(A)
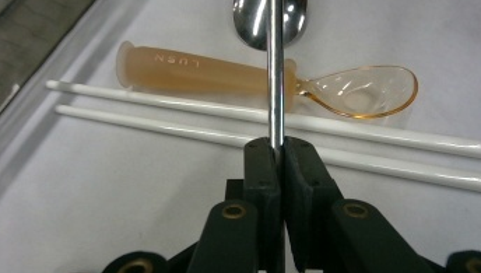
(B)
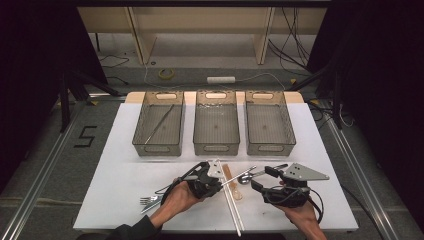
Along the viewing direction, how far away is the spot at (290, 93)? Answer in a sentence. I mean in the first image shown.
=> The depth of the spot at (290, 93) is 5 inches.
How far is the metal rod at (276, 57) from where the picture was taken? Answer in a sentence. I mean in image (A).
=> From where the picture was taken, the metal rod at (276, 57) is about 4 inches away.
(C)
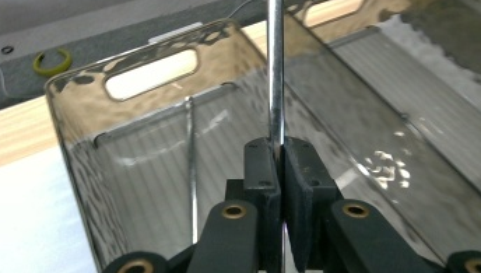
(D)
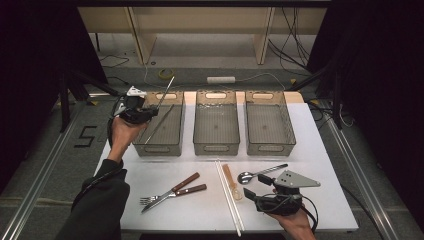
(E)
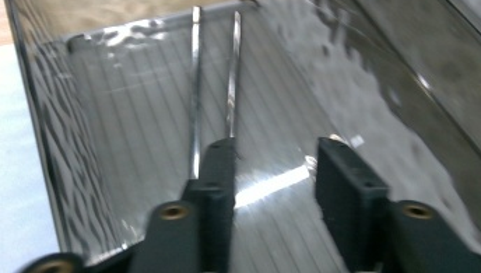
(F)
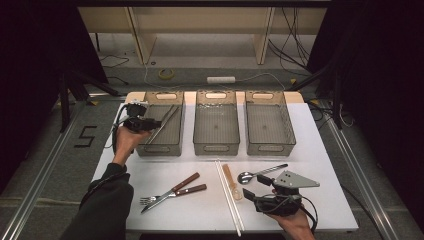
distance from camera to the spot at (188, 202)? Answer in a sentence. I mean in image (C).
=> The spot at (188, 202) sits 10 inches from the camera.
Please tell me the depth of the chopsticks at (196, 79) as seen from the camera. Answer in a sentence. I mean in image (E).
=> The camera sees the chopsticks at (196, 79) at a depth of 8 inches.
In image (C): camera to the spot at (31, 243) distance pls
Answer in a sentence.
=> Measured from the camera, the spot at (31, 243) is 9 inches away.
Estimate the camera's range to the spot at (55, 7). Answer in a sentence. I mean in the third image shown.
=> From where the picture was taken, the spot at (55, 7) is about 62 inches away.
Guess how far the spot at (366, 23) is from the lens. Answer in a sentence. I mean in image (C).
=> The distance between the lens and the spot at (366, 23) is 14 inches.
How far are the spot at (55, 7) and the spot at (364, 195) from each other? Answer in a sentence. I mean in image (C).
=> Measured in 3D, the distance from the spot at (55, 7) to the spot at (364, 195) is 72 inches.
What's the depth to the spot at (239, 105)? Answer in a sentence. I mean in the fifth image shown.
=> Along the camera's viewing axis, the spot at (239, 105) is 8 inches out.
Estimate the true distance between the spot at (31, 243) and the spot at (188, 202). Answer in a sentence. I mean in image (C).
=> The estimated distance from the spot at (188, 202) to the spot at (31, 243) is 5 inches.
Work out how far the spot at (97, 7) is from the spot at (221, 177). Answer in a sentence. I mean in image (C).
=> The distance of the spot at (97, 7) from the spot at (221, 177) is about 65 inches.
